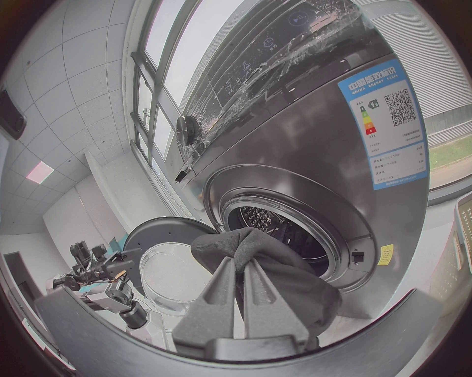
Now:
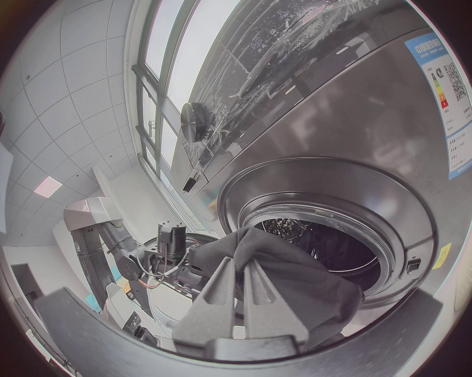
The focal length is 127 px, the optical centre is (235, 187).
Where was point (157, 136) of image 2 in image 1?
[151, 124]
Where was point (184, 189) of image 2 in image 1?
[176, 179]
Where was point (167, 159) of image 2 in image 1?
[160, 148]
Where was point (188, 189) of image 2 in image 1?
[179, 179]
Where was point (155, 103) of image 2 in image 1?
[151, 91]
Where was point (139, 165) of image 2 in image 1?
[131, 152]
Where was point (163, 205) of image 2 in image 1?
[153, 193]
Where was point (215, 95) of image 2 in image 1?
[201, 116]
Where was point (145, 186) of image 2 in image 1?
[137, 174]
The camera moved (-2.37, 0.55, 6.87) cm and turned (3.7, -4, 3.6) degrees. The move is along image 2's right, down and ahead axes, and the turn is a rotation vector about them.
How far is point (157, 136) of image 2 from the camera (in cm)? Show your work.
In image 1: (151, 124)
Lens distortion: too large to triangulate
Estimated depth ≈ 185.1 cm
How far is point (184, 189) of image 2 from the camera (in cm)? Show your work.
In image 1: (176, 179)
Lens distortion: small
With the camera's turn undone = (176, 179) rotated by (-3.7, 4, -3.6) degrees = (186, 191)
Disparity in x = 186 − 184 = 2 px, too small to triangulate
Estimated depth ≈ 36.5 cm
